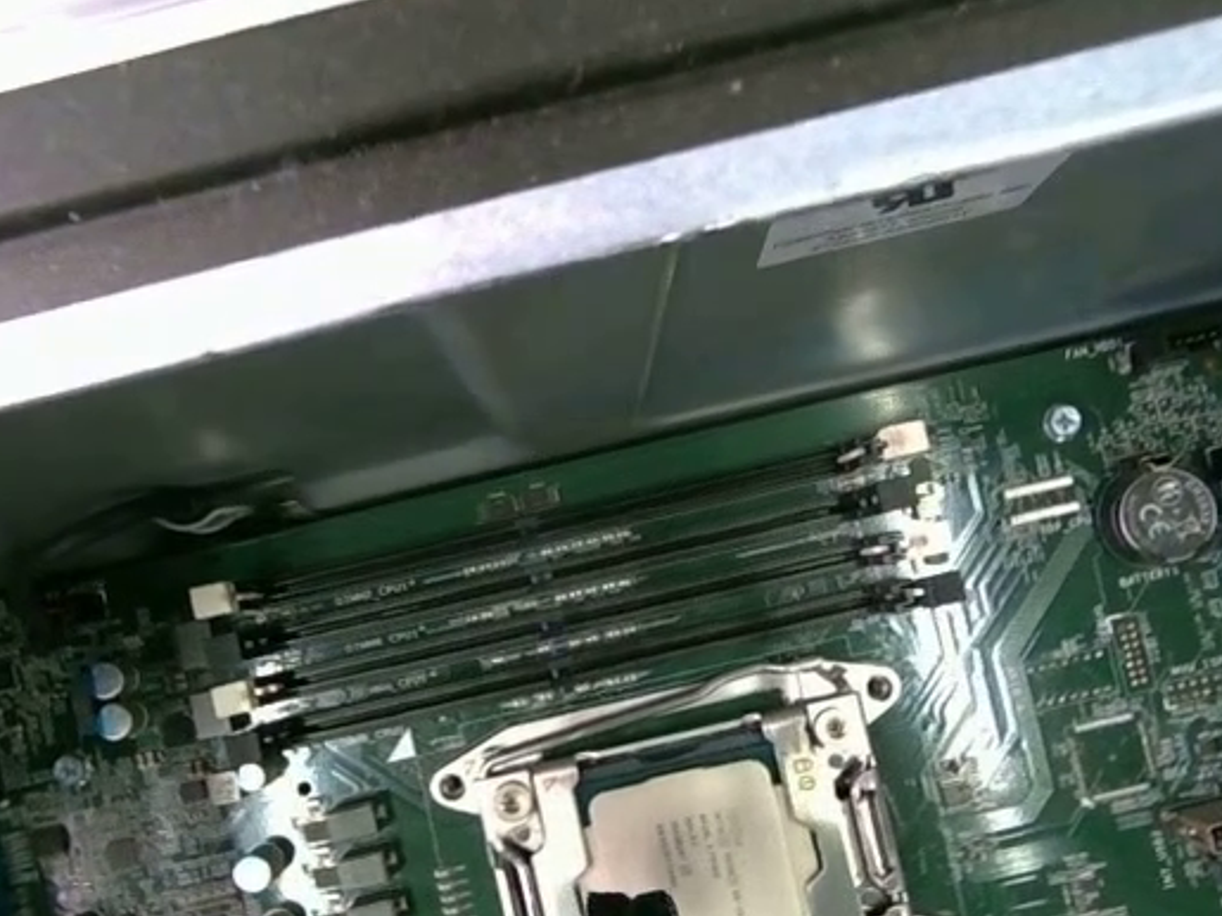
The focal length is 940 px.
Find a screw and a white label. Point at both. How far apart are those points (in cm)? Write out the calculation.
Screw: pixel (1059, 421), depth: about 20.1 cm
White label: pixel (955, 202), depth: about 9.9 cm
Offset across the image: about 6.6 cm
Depth offset = 20.1 - 9.9 = 10.2 cm
Total distance = sqrt(offset across the image^2 + depth offset^2) = sqrt(6.6^2 + 10.2^2) = 12.1 cm
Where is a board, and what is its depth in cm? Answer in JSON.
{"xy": [1097, 689], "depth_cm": 20.0}
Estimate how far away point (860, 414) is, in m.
0.20
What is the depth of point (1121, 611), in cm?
20.1
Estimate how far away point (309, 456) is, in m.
0.17
